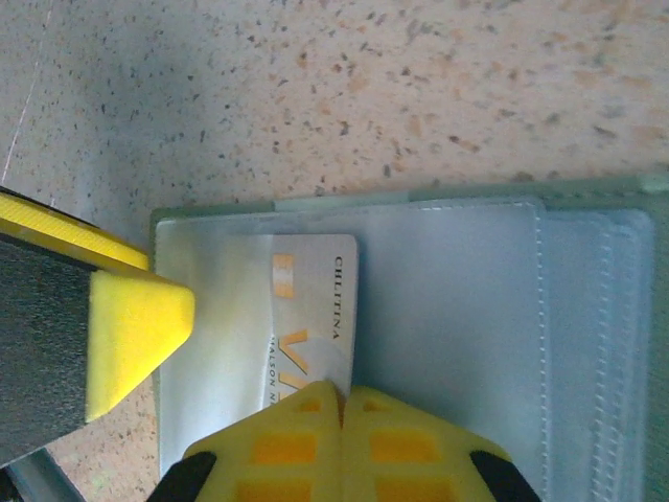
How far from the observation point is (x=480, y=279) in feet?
0.28

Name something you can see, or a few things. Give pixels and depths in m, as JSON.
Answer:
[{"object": "pale grey-white credit card", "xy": [313, 289], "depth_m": 0.100}]

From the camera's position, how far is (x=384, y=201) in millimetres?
100

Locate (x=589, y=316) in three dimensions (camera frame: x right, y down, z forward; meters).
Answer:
(0.047, 0.011, 0.076)

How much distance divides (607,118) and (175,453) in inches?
6.21

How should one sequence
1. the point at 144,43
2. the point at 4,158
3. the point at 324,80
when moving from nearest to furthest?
the point at 324,80
the point at 144,43
the point at 4,158

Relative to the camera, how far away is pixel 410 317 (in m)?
0.09

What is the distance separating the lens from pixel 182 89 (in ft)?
0.48

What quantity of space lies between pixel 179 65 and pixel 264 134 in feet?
0.17

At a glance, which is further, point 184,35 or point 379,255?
point 184,35

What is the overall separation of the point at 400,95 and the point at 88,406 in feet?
0.33

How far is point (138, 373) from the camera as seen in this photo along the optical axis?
0.10 metres

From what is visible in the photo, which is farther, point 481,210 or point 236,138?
point 236,138

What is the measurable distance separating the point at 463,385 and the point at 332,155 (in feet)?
0.21

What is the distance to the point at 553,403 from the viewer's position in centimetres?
7.9

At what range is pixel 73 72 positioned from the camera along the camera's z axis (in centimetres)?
19.4

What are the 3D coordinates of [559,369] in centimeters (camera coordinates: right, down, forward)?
(4.3, 2.2, 7.8)

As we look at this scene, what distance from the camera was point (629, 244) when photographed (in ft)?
0.23
